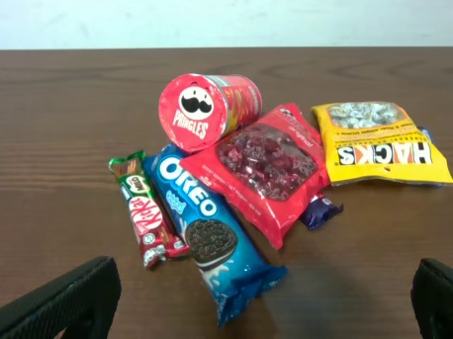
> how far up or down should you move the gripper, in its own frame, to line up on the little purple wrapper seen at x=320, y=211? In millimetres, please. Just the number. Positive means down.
89
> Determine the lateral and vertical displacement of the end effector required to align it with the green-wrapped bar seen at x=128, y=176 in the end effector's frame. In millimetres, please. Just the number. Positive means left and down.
125, 71
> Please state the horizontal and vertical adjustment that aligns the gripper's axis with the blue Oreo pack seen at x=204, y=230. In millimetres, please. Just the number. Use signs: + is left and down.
42, 75
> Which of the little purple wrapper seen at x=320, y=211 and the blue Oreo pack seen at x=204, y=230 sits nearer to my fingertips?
blue Oreo pack
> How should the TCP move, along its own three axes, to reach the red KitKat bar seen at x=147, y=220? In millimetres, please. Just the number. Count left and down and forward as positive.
94, 87, 143
